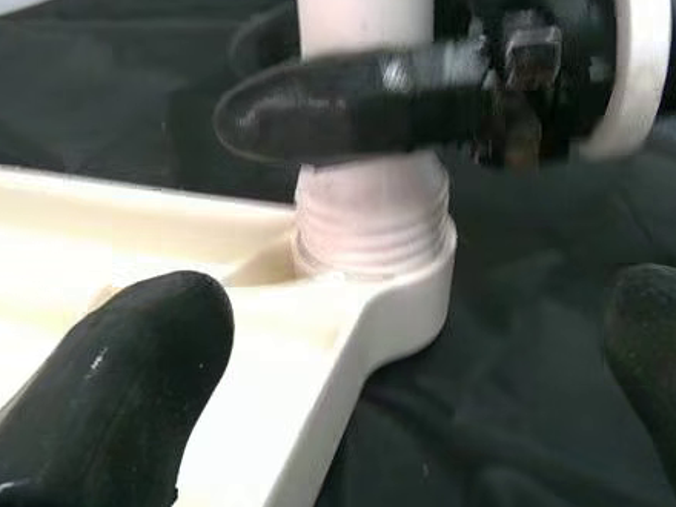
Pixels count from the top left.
The point at <338, 254> appears at a camera distance of 18.5 centimetres.
The point at <56, 367> appears at a camera distance of 6.9 centimetres.
The point at <633, 314> appears at a camera distance of 8.6 centimetres.
